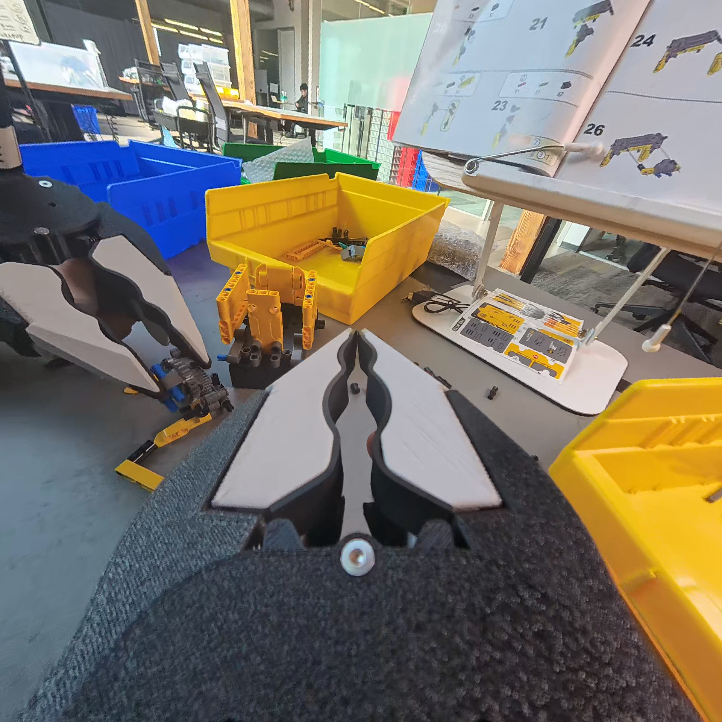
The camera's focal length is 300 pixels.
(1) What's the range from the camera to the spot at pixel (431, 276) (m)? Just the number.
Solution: 0.492
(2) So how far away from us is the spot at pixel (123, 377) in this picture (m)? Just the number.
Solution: 0.155
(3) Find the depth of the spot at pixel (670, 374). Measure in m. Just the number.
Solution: 0.354
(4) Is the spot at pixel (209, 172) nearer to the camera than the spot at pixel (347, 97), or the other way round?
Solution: spot at pixel (209, 172)
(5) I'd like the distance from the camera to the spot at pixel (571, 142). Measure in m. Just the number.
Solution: 0.243
